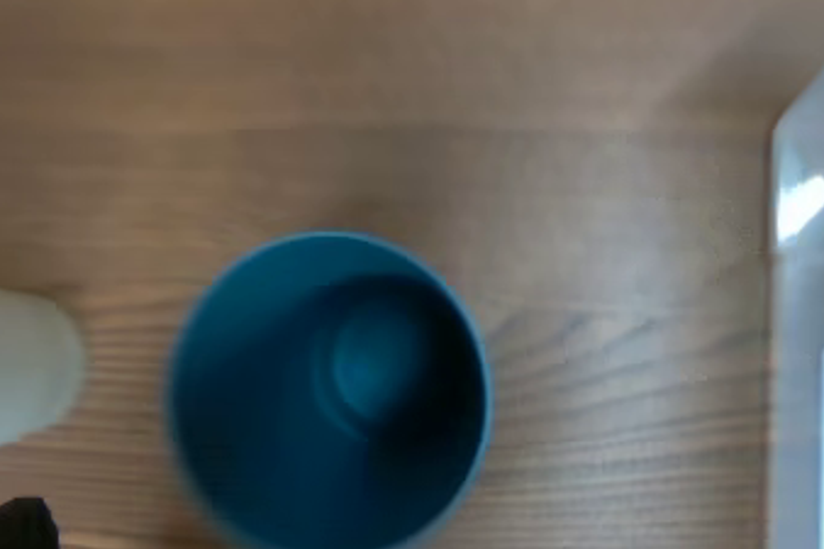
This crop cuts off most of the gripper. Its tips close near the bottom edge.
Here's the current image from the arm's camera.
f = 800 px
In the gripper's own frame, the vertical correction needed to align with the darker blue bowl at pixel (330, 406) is 14.8 cm down.
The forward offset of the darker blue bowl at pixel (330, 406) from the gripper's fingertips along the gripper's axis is 22.5 cm.
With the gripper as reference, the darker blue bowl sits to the left.
